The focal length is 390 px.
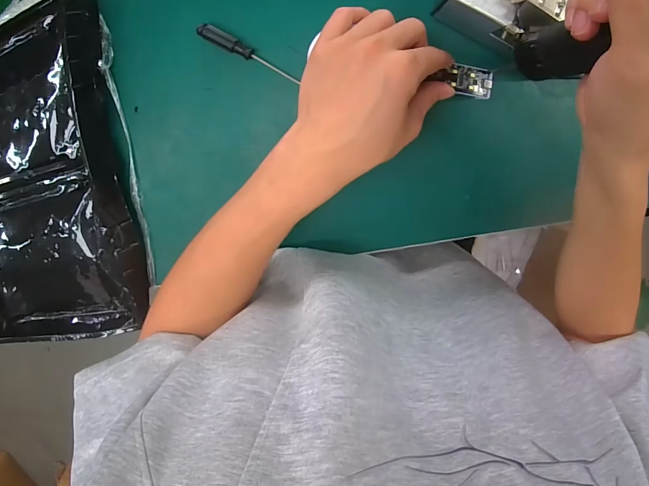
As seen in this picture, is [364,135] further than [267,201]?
No

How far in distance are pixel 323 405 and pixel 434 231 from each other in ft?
0.757

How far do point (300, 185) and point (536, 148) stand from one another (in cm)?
23.7

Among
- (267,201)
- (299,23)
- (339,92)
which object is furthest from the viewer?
(299,23)

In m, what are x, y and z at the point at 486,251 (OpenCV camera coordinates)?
(0.500, 0.026, 1.127)

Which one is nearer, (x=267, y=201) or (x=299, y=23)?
(x=267, y=201)

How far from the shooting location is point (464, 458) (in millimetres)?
184

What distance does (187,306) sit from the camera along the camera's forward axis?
30.8 centimetres

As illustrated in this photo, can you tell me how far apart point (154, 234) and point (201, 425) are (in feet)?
0.768

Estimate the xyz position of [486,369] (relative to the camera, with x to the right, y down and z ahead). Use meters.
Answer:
(0.113, 0.091, 0.248)

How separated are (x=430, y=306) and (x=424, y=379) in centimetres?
10.2

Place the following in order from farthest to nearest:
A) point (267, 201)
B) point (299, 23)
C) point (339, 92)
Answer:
point (299, 23) → point (267, 201) → point (339, 92)

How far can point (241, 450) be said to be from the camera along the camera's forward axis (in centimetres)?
18.8

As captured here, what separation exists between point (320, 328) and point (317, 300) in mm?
29

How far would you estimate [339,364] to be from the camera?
0.224m

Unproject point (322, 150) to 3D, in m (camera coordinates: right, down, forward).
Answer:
(-0.002, -0.059, 0.246)

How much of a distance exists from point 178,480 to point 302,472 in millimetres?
73

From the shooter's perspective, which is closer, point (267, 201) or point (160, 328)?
point (267, 201)

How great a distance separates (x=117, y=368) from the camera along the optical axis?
0.287 metres

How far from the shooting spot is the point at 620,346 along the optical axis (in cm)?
24.1

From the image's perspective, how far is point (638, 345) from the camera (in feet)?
0.770

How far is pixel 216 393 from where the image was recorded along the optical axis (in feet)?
0.765

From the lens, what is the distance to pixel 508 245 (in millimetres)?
1082
